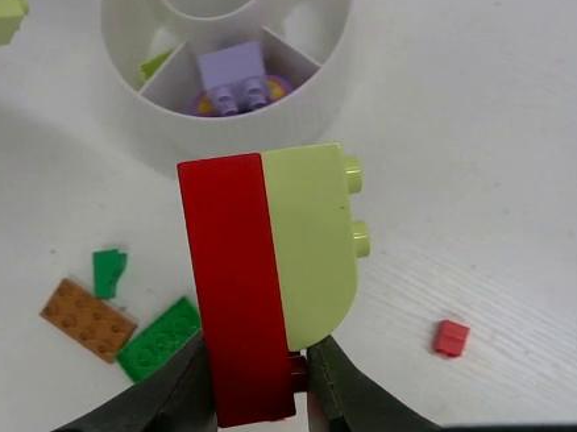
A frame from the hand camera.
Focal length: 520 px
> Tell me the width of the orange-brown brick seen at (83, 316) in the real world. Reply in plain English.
The orange-brown brick seen at (83, 316): about 3.1 cm.
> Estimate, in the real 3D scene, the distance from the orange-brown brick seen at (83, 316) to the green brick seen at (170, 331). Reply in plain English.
Roughly 6.3 cm in a straight line.
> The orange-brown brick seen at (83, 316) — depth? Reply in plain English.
Estimated at 35.8 cm.
